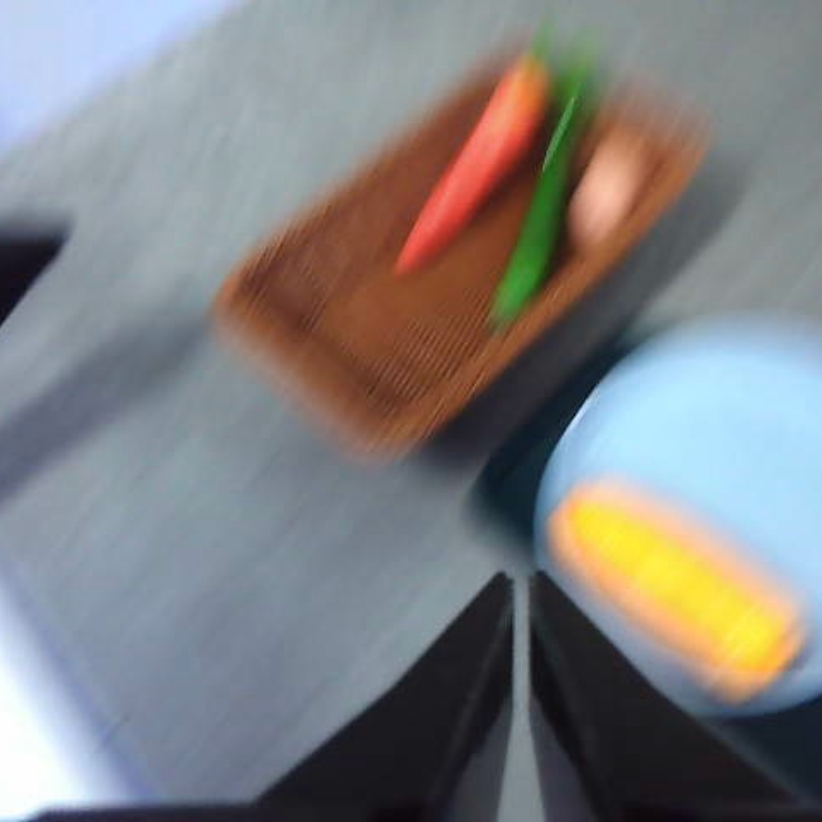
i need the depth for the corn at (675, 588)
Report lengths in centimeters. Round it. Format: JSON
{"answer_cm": 38}
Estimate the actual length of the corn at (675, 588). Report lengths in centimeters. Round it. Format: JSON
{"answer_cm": 14}
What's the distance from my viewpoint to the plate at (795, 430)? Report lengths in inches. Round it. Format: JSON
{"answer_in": 18}
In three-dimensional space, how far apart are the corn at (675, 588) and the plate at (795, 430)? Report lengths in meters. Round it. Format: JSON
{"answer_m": 0.14}
